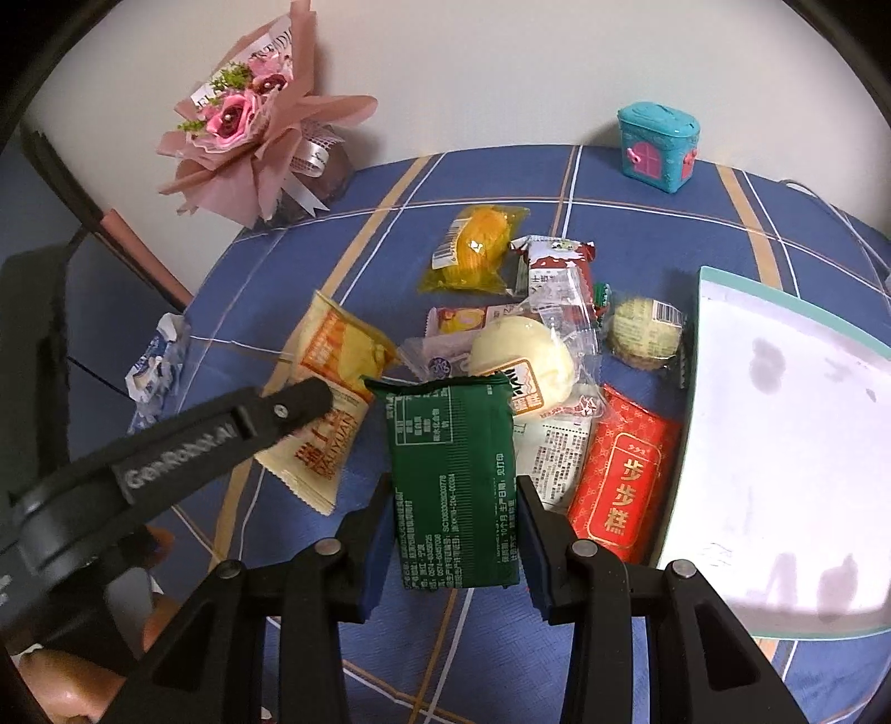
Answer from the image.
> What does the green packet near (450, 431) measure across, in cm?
roughly 3.9cm
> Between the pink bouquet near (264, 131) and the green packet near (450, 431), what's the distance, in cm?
roughly 42.4cm
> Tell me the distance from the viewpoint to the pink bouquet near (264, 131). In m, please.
roughly 0.272m
